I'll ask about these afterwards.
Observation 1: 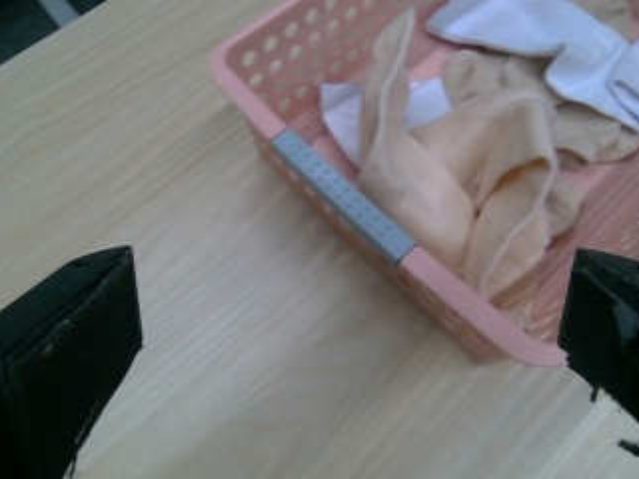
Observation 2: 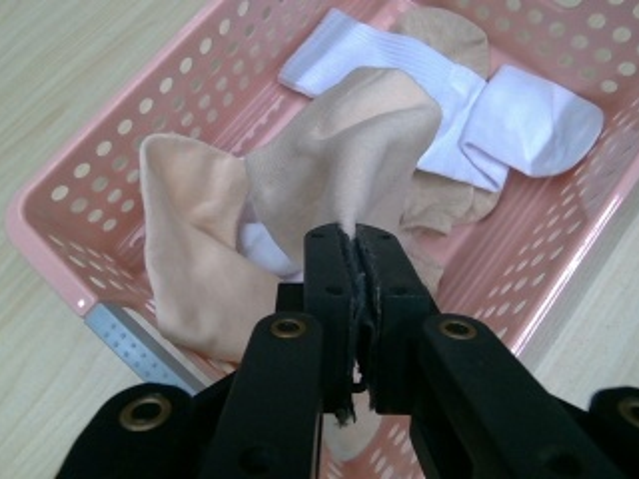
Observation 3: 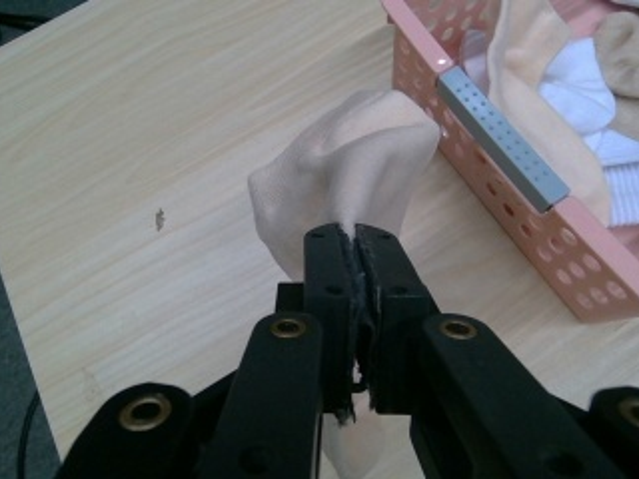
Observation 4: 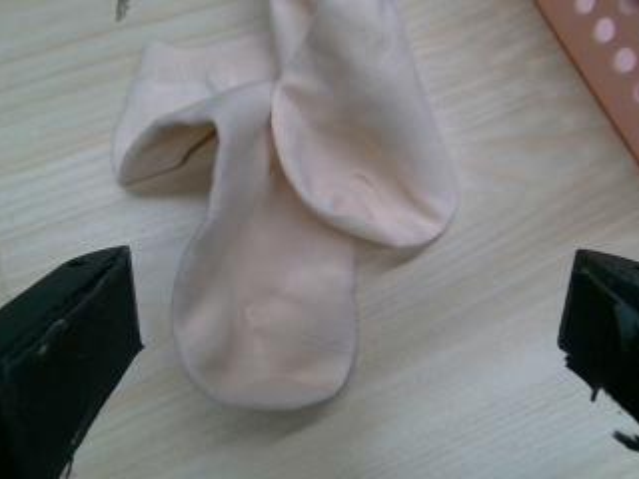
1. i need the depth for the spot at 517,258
Its depth is about 17.3 cm.
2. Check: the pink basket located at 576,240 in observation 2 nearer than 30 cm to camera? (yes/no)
yes
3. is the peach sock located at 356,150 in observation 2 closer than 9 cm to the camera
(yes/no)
no
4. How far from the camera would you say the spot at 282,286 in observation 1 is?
I'd say 25.3 cm.
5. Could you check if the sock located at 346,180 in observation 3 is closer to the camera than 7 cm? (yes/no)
no
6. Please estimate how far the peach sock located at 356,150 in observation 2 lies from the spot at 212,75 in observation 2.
Around 14.4 cm.
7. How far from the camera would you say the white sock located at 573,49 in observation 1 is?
Roughly 26.2 cm.
